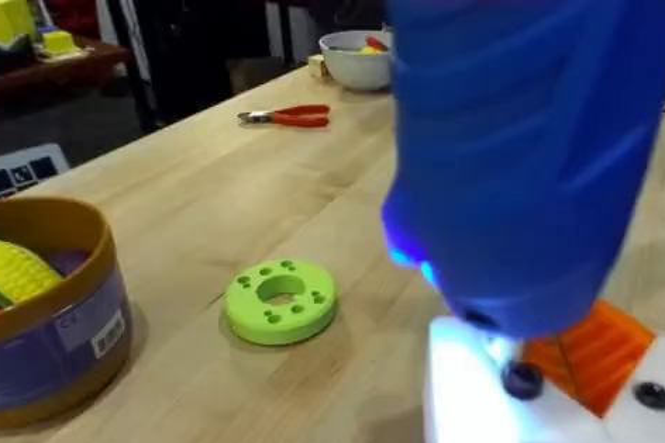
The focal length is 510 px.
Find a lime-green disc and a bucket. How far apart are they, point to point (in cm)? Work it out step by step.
Lime-green disc: pixel (282, 298), depth ≈ 42.7 cm
Bucket: pixel (30, 338), depth ≈ 28.9 cm
Offset in the image plane ≈ 11.0 cm
Depth offset = 42.7 − 28.9 = 13.8 cm
Straight-line distance = √(offset in the image plane² + depth offset²) = √(11.0² + 13.8²) = 17.6 cm
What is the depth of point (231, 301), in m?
0.399
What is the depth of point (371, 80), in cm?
84.3
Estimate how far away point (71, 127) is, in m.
3.032
